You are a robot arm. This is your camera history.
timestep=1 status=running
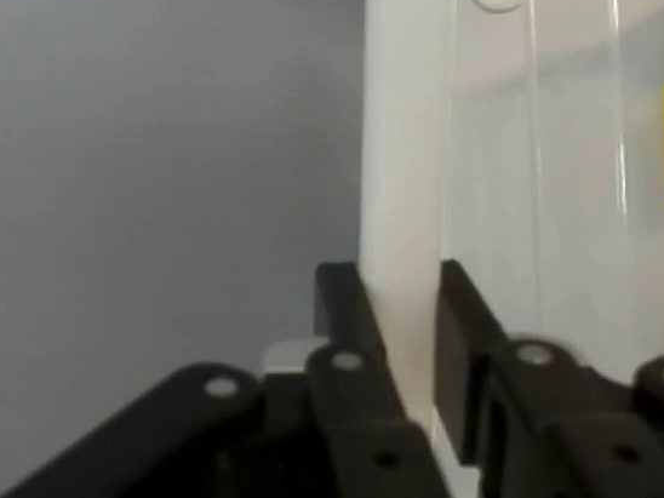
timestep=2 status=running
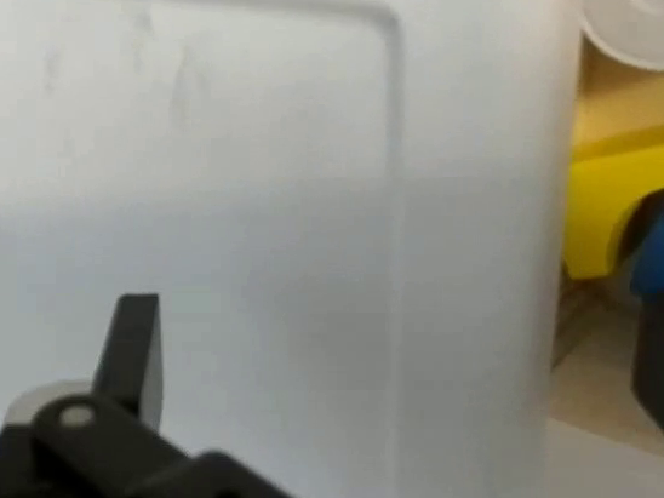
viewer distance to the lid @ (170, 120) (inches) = 6.6
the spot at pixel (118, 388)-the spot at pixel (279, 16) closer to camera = spot at pixel (118, 388)
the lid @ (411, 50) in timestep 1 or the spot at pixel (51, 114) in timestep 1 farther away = spot at pixel (51, 114) in timestep 1
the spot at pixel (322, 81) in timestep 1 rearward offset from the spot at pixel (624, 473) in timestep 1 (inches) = 21.0
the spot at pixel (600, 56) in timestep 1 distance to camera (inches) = 22.0
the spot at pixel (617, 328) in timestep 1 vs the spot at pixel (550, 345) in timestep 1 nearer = spot at pixel (550, 345) in timestep 1
